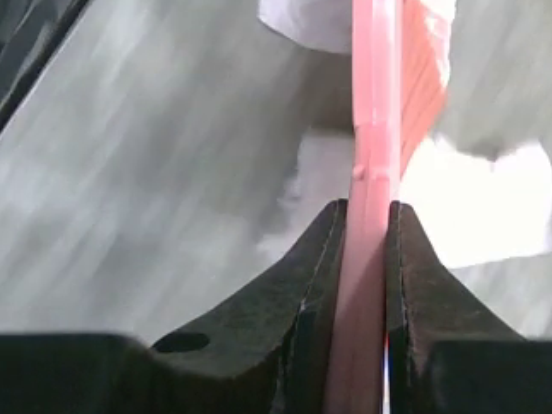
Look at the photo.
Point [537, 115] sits 10.6 inches from the camera.
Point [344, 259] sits 4.7 inches from the camera.
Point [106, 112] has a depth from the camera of 9.5 inches.
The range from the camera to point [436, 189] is 10.7 inches.
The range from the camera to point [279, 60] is 9.6 inches.
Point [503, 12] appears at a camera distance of 9.9 inches.
